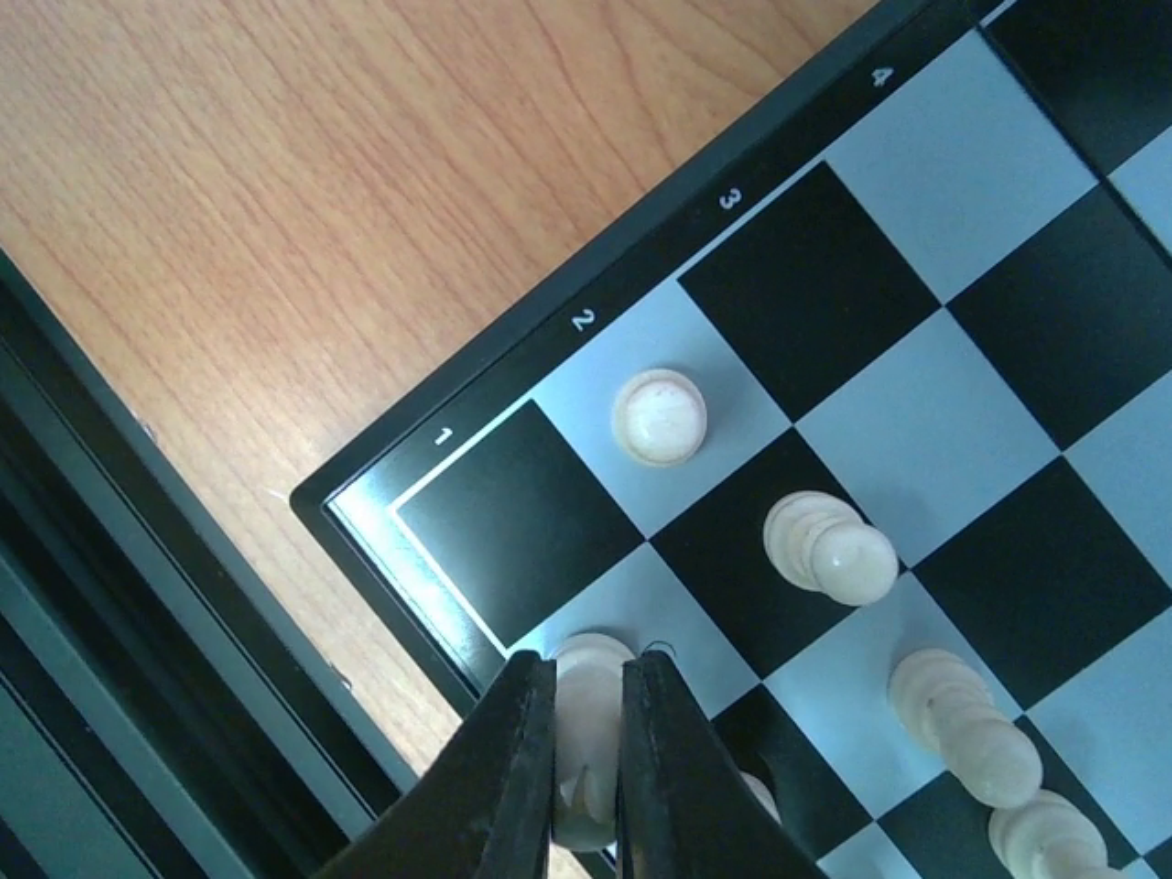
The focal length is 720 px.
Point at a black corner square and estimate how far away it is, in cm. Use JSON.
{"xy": [522, 522], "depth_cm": 12.5}
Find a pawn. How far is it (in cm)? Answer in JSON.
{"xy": [660, 414], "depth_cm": 9.5}
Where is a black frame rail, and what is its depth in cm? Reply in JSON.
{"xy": [110, 603], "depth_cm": 16.4}
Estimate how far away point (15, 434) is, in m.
0.169
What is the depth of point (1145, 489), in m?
0.118
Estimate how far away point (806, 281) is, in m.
0.120
